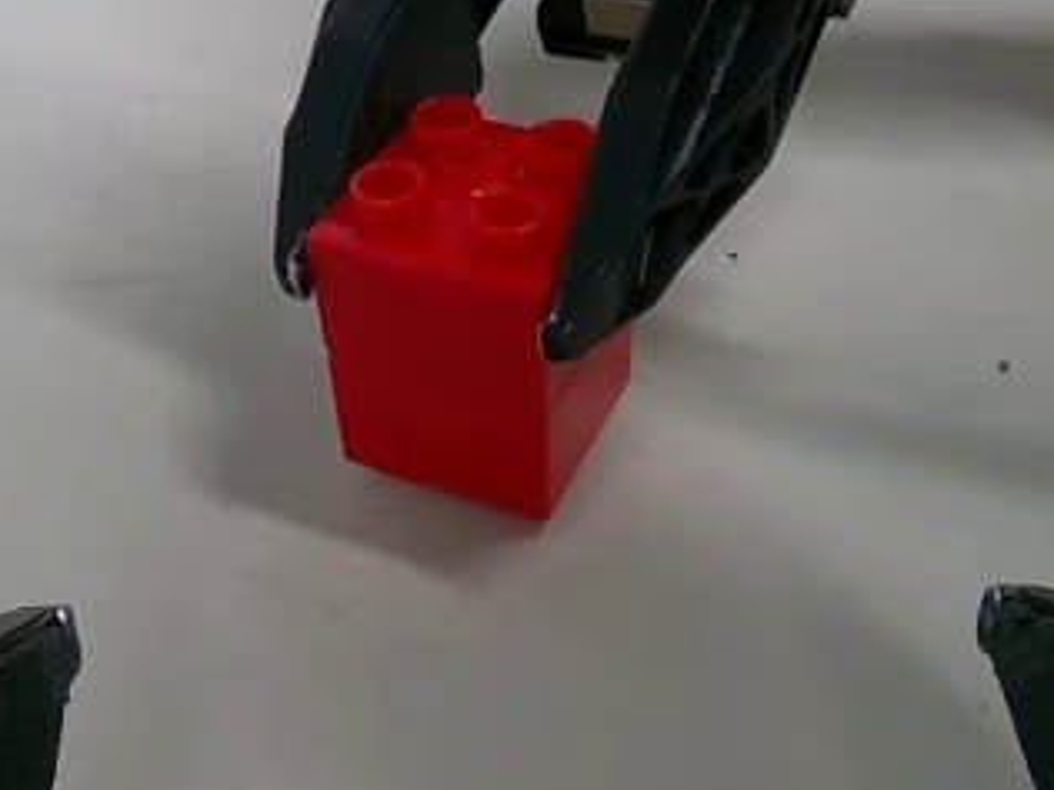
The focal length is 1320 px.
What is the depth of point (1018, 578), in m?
0.166
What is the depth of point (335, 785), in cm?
14.7
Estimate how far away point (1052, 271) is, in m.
0.223
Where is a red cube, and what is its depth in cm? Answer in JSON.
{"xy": [435, 255], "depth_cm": 15.0}
